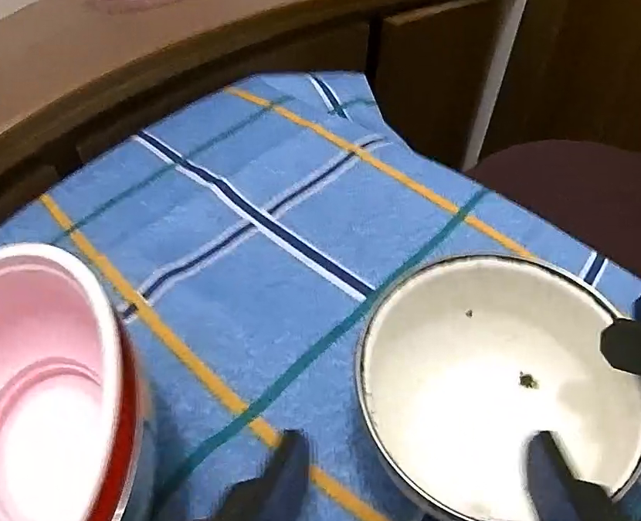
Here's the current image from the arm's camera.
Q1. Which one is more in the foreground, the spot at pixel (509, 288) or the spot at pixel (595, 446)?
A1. the spot at pixel (595, 446)

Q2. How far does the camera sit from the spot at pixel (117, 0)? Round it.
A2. 0.38 m

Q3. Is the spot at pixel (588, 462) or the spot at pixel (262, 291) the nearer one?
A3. the spot at pixel (588, 462)

